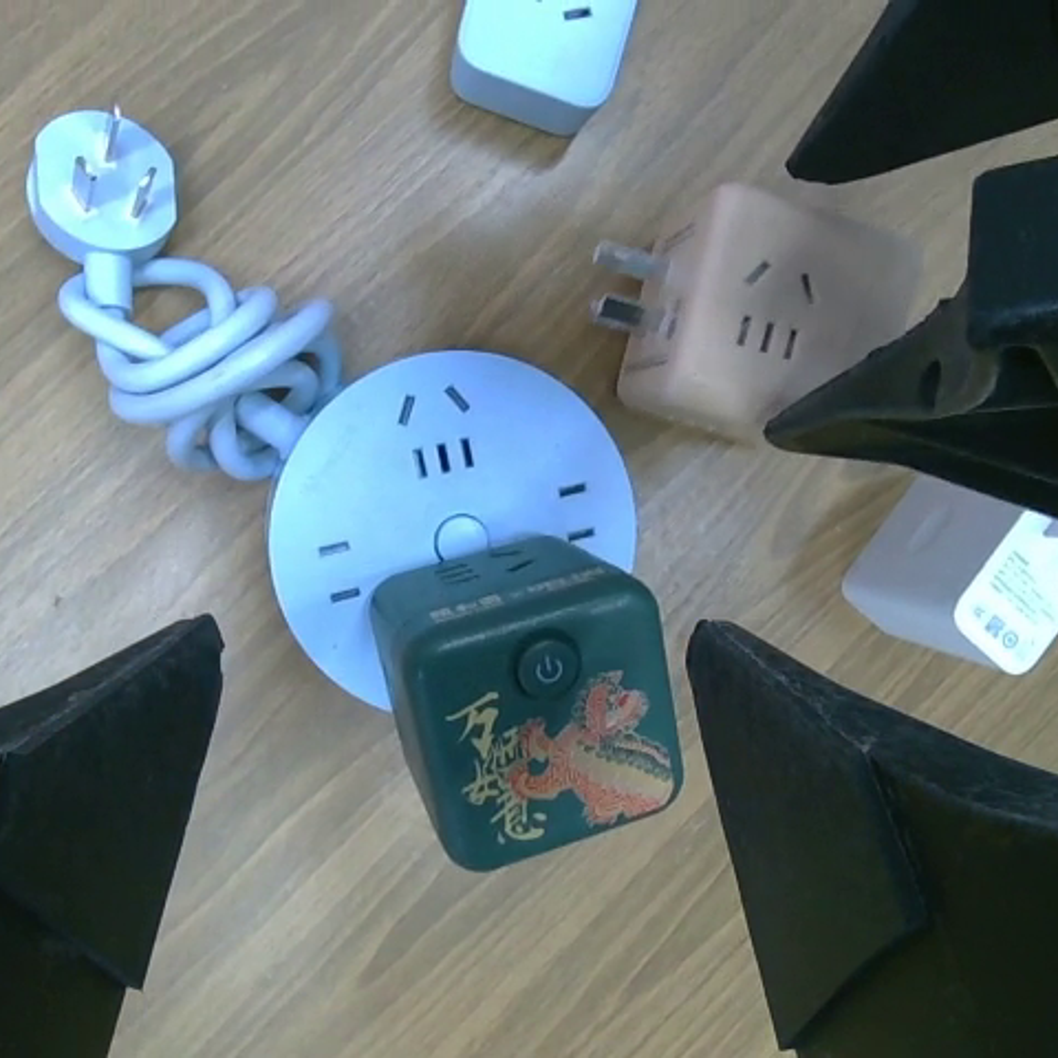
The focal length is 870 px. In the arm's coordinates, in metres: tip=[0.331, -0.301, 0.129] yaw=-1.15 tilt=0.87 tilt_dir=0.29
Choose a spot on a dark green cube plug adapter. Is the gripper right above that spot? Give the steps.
Dark green cube plug adapter: at (523, 660)
Going straight down, the gripper lands at: (440, 617)
Gap right in the image ≈ 0.016 m
Gap up in the image ≈ -0.008 m
Image right, in the arm's axes = (cos(yaw), sin(yaw)) = (cos(-1.15), sin(-1.15)) = (0.408, -0.913)
Image up, in the arm's axes = (-sin(yaw), cos(yaw)) = (0.913, 0.408)
Move = gap right * image right + gap up * image up = 0.016 * (0.408, -0.913) + (-0.008) * (0.913, 0.408) = (-0.001, -0.018) m
Goal = tip + move = (0.331, -0.301) + (-0.001, -0.018) = (0.330, -0.319) m
Distance to move = sqrt((-0.001)^2 + (-0.018)^2) = 0.018 m
Lined up (within 0.02 m)? 0.018 < 0.02, so yes
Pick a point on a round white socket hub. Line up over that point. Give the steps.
Round white socket hub: at (455, 452)
Going straight down, the gripper lands at: (440, 617)
Gap right in the image ≈ 0.009 m
Gap up in the image ≈ 0.037 m
Image right, in the arm's axes = (cos(yaw), sin(yaw)) = (cos(-1.15), sin(-1.15)) = (0.408, -0.913)
Image up, in the arm's axes = (-sin(yaw), cos(yaw)) = (0.913, 0.408)
Move = gap right * image right + gap up * image up = 0.009 * (0.408, -0.913) + 0.037 * (0.913, 0.408) = (0.037, 0.007) m
Goal = tip + move = (0.331, -0.301) + (0.037, 0.007) = (0.368, -0.294) m
Distance to move = sqrt(0.037^2 + 0.007^2) = 0.038 m
Lined up before the move (within 0.02 m)? 0.038 >= 0.02, so no
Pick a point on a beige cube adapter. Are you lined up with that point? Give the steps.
Beige cube adapter: at (770, 292)
Going straight down, the gripper lands at: (440, 617)
Gap right in the image ≈ 0.085 m
Gap up in the image ≈ 0.075 m
Image right, in the arm's axes = (cos(yaw), sin(yaw)) = (cos(-1.15), sin(-1.15)) = (0.408, -0.913)
Image up, in the arm's axes = (-sin(yaw), cos(yaw)) = (0.913, 0.408)
Move = gap right * image right + gap up * image up = 0.085 * (0.408, -0.913) + 0.075 * (0.913, 0.408) = (0.103, -0.047) m
Goal = tip + move = (0.331, -0.301) + (0.103, -0.047) = (0.434, -0.348) m
Distance to move = sqrt(0.103^2 + (-0.047)^2) = 0.113 m
Lined up (within 0.02 m)? 0.113 >= 0.02, so no
